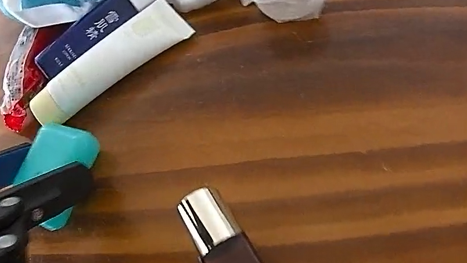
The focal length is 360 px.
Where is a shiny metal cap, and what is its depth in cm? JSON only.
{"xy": [209, 219], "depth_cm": 12.9}
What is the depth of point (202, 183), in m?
0.155
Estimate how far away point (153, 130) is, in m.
0.171
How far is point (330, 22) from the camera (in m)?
0.181
